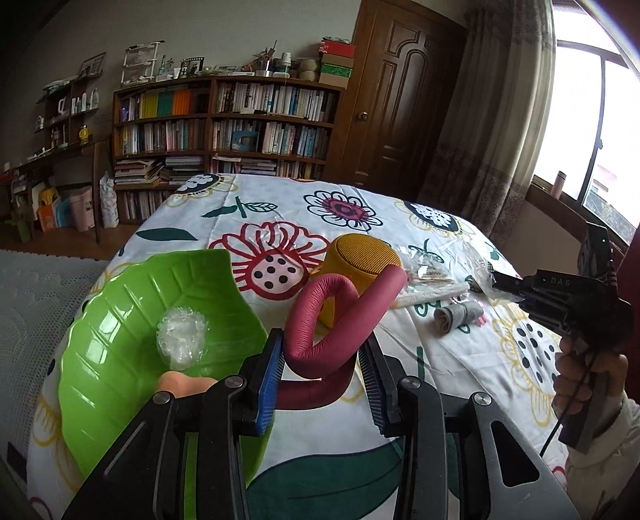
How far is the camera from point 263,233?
0.346 meters

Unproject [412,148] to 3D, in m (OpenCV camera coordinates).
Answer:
(0.720, -0.971, 1.680)

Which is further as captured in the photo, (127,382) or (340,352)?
(127,382)

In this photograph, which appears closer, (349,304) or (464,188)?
(349,304)

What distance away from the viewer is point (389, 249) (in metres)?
0.227

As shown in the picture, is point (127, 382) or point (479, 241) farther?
point (479, 241)

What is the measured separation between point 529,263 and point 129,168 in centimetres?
263.2

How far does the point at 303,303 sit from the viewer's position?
0.121 metres

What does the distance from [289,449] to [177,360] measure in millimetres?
106

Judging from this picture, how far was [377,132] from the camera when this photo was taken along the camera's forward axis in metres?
1.588

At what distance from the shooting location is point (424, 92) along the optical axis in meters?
1.400

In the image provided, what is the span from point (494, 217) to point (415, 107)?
103.4 cm

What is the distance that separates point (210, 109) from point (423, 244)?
4.883 feet

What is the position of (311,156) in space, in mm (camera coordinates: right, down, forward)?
(-67, -759, 1510)

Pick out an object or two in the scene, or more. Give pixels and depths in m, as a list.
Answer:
- wrapped ball [182, 340]: 0.162 m

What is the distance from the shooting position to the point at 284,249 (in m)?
0.325

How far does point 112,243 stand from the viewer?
4.241 feet

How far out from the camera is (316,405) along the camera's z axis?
10.1 centimetres
